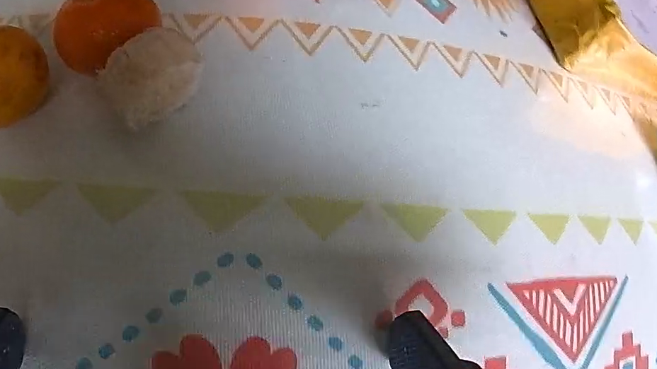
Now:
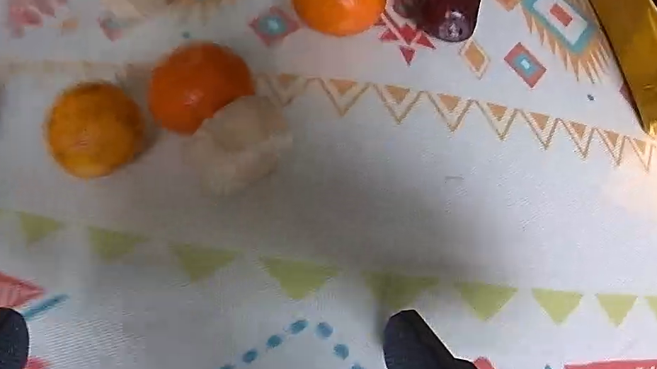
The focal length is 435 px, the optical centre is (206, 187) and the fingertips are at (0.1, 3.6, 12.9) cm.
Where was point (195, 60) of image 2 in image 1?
out of view
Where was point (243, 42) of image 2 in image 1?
out of view
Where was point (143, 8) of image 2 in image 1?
out of view
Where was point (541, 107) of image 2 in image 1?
[454, 40]
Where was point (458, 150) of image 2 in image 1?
[372, 79]
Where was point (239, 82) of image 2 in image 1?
[147, 16]
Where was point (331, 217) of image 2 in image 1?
[249, 147]
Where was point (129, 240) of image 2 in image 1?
[41, 188]
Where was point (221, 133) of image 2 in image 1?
[130, 67]
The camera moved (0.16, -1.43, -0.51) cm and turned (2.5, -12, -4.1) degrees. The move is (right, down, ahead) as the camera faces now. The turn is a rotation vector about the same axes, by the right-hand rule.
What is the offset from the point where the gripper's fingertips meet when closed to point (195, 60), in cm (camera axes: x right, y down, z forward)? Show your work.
Same point in image 1: out of view, so can't triangulate
Depth ~ 13.5 cm
Right of the camera ~ -0.3 cm
Down from the camera ~ -4.1 cm
Offset = (right, down, depth) - fingertips = (-0.3, -4.1, 13.5) - (0.1, 3.6, 12.9) = (-0.4, -7.7, 0.6) cm
Between the fingers? no
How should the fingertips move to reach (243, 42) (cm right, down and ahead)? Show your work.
Same point in image 1: out of view, so can't triangulate
Depth ~ 17.2 cm
Right of the camera ~ 1.6 cm
Down from the camera ~ -6.0 cm
Offset = (right, down, depth) - fingertips = (1.6, -6.0, 17.2) - (0.1, 3.6, 12.9) = (1.5, -9.6, 4.3) cm
Between the fingers? no
